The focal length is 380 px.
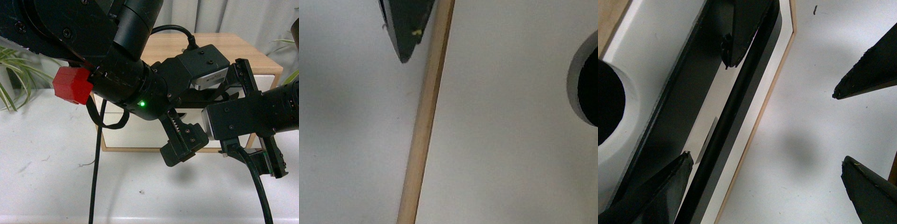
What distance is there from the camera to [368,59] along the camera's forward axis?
0.210 m

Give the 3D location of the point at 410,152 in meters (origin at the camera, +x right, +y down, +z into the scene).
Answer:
(-0.022, 0.024, 0.223)

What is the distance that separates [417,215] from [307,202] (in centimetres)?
6.0

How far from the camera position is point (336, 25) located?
20.1 centimetres

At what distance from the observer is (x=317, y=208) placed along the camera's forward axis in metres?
0.191

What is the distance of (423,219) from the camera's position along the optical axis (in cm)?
20.8

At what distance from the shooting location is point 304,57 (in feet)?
0.627

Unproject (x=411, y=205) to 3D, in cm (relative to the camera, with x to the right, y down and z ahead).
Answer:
(-2.1, 5.4, 21.6)

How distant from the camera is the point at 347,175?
0.660 feet

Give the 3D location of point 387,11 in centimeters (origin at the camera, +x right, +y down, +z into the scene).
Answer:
(-1.3, -2.2, 8.8)

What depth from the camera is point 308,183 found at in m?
0.190

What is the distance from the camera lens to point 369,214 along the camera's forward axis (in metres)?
0.209

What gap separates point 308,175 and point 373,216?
0.144ft

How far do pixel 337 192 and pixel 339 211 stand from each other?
10mm

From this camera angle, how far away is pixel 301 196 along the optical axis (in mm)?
187
